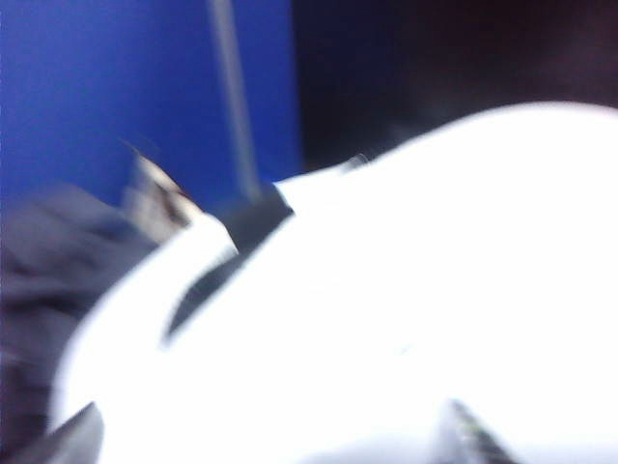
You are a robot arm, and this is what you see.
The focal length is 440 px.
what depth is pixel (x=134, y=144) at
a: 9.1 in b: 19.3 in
b
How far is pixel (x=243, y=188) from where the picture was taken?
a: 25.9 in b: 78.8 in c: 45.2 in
a
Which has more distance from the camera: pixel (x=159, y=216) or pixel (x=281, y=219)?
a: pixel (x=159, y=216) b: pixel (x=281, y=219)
a
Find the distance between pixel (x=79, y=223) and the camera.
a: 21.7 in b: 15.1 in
b
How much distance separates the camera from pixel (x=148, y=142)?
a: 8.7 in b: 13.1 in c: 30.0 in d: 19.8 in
d
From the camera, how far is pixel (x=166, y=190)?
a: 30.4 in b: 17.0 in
b
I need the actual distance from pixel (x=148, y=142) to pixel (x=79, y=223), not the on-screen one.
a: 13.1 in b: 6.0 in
b
